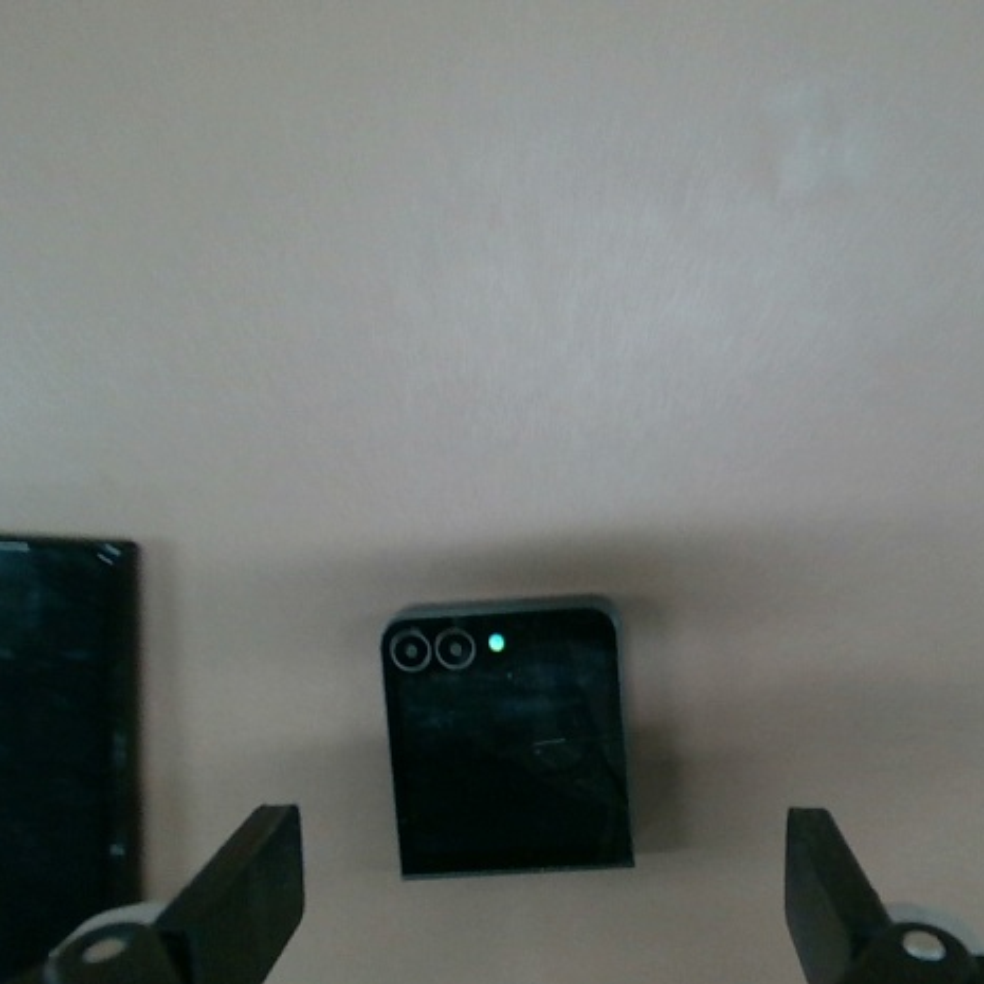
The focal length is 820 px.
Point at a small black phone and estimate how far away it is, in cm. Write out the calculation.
Pixel: (511, 737)
Edges: (497, 601), (515, 872)
Span in pixels = sqrt((515 - 497)^2 + (872 - 601)^2) = 272 px
Actual span: about 8.1 cm
Depth = focal length * actual span / span in pixels = 820 * 8.1 / 272 = 24.4 cm
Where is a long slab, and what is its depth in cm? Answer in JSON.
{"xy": [20, 709], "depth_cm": 25.0}
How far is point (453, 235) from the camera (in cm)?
24.0
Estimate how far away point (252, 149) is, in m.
0.24
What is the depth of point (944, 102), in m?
0.23
